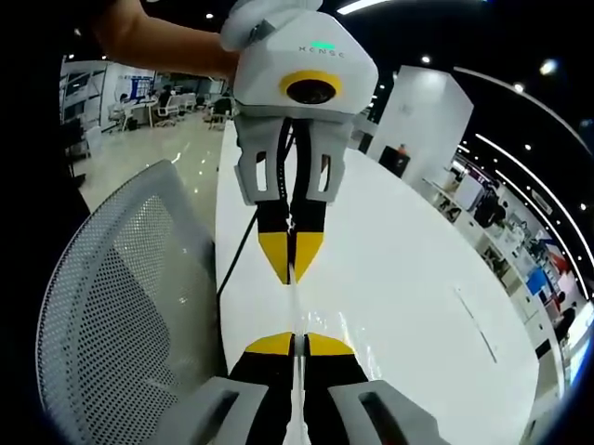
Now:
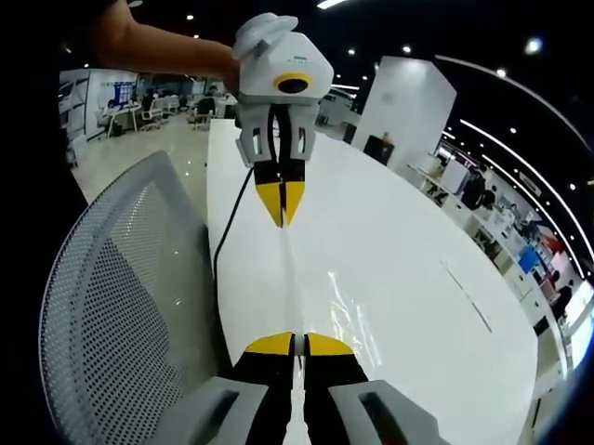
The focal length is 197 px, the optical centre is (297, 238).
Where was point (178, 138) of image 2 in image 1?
[193, 137]
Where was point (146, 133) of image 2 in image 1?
[161, 129]
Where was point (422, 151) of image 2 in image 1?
[437, 165]
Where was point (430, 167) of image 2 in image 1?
[445, 182]
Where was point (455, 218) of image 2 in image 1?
[467, 235]
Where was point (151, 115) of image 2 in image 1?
[168, 112]
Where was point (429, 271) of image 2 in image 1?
[439, 296]
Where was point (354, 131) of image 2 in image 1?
[370, 140]
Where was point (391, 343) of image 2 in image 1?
[394, 374]
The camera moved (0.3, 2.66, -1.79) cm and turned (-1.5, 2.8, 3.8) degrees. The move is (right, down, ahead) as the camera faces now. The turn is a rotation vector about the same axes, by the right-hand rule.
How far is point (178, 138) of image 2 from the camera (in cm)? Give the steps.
Match in image 1: (193, 137)
Lens distortion: too large to triangulate
Estimated depth ≈ 312.6 cm
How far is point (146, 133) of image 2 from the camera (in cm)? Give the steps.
Match in image 1: (161, 129)
Lens distortion: too large to triangulate
Estimated depth ≈ 321.5 cm
